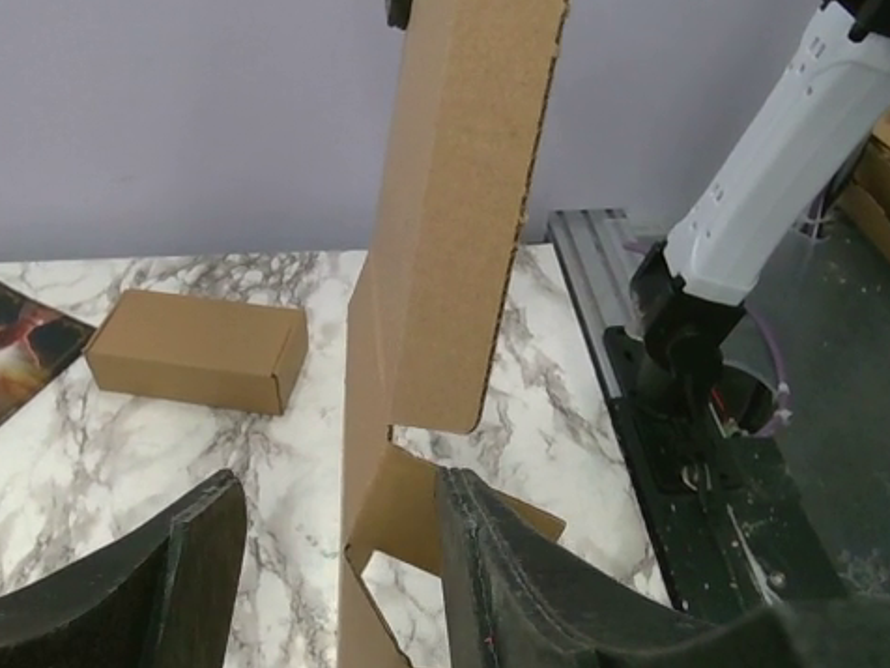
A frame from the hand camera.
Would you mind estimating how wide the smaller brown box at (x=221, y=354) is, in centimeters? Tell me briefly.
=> The span of the smaller brown box at (x=221, y=354) from edge to edge is 10.2cm.
